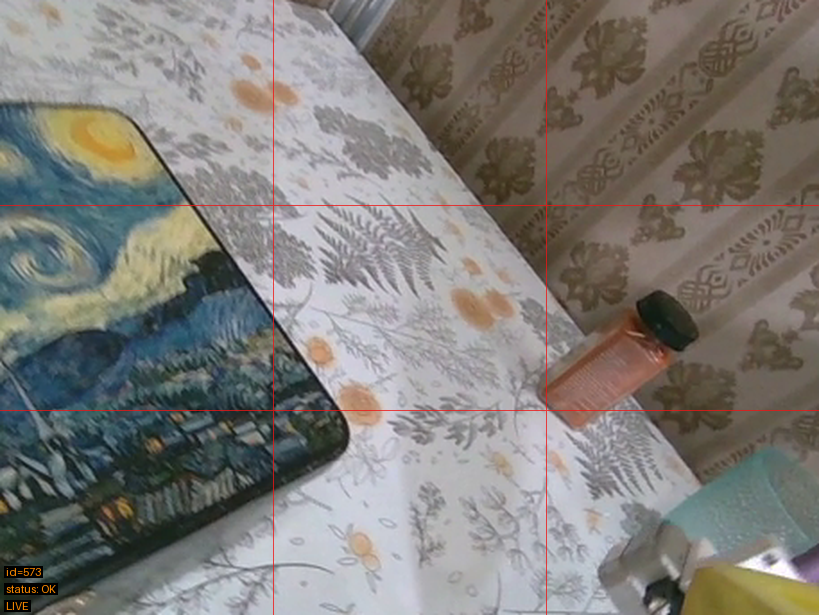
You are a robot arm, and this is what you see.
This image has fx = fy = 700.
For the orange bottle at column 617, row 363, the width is 46 mm.
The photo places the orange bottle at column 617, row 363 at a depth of 466 mm.
